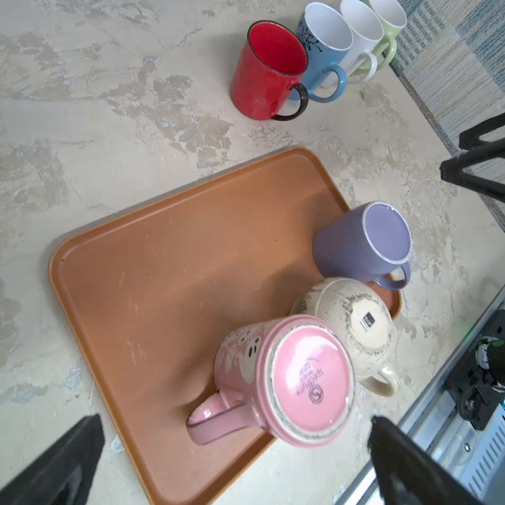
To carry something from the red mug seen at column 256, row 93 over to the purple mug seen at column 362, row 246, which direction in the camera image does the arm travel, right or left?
right
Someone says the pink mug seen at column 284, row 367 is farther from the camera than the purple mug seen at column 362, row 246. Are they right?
no
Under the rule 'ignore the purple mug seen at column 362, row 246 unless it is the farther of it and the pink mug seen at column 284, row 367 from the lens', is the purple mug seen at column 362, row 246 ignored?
no
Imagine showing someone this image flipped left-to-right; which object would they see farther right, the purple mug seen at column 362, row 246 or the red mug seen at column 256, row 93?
the red mug
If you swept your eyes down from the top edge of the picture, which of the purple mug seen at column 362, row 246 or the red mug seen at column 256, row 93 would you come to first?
the red mug
